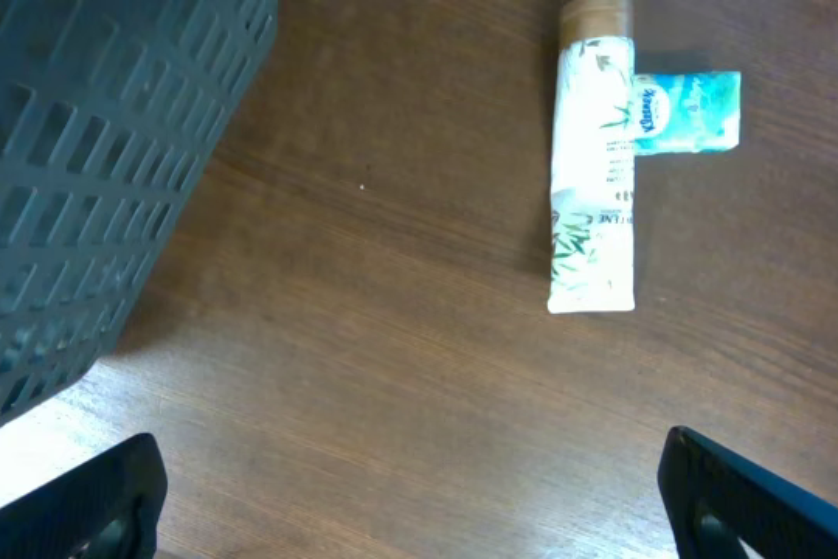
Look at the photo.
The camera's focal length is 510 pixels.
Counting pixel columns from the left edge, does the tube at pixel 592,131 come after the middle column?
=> Yes
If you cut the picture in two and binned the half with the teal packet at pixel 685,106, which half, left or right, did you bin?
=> Right
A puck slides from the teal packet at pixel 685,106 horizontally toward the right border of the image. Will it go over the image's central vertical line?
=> No
